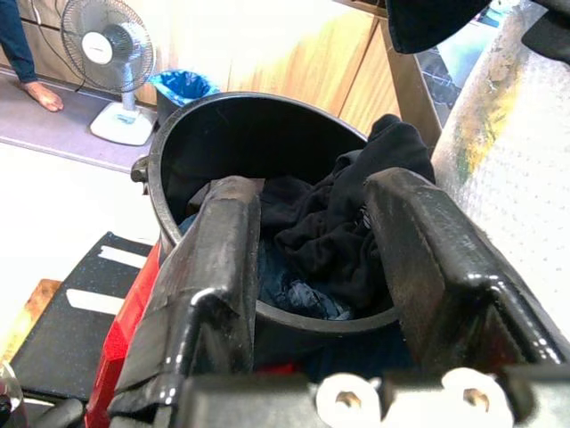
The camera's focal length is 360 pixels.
Of the surface at (x=281, y=215) and the surface at (x=169, y=266), which sits deeper in the scene?
The surface at (x=281, y=215)
Of the surface at (x=376, y=325) and the surface at (x=189, y=139), which sits deeper in the scene?
The surface at (x=189, y=139)
Of the surface at (x=311, y=306) and the surface at (x=95, y=160), which sits deeper in the scene?
The surface at (x=95, y=160)
Let me check the distance from the surface at (x=281, y=215) to the surface at (x=181, y=186). I need it in centimeters.
About 12.5 cm
Please determine how far apart the surface at (x=169, y=266) and the surface at (x=311, y=306) are. I need it in centimeters.
About 32.2 cm
